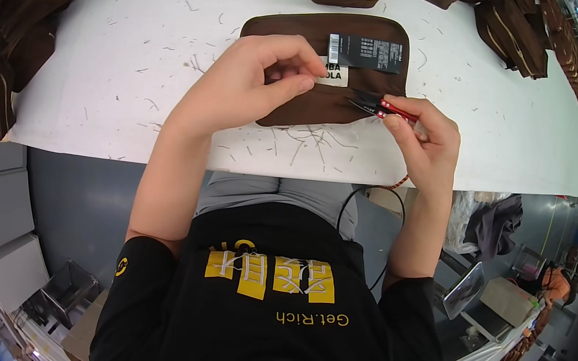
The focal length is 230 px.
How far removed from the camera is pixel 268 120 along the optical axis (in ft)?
0.83

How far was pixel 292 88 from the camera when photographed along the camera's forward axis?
0.19 meters

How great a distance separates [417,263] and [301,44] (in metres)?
0.33

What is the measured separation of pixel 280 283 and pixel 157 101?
0.29m

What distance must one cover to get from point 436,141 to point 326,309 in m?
0.21

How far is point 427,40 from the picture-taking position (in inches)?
11.55

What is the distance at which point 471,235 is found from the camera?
0.52 m

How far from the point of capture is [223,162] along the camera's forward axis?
0.29m

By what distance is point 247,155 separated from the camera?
0.29m

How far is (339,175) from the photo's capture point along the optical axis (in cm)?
30.8

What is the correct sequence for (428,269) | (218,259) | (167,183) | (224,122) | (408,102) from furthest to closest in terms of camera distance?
(428,269) → (218,259) → (167,183) → (408,102) → (224,122)

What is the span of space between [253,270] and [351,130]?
209 mm

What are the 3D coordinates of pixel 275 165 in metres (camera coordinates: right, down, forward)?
(-0.018, -0.020, 0.298)

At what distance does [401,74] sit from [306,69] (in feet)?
0.35

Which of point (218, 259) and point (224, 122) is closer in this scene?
point (224, 122)

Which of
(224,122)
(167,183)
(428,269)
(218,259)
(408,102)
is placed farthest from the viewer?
(428,269)

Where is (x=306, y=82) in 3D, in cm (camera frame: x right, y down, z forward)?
(1.6, -9.1, 19.7)

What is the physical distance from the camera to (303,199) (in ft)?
1.54

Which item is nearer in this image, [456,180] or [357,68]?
[357,68]

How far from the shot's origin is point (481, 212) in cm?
53.1

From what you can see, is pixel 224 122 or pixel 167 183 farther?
pixel 167 183

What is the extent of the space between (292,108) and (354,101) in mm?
65

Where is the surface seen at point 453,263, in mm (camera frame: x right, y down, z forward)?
(1066, 563, 1121)
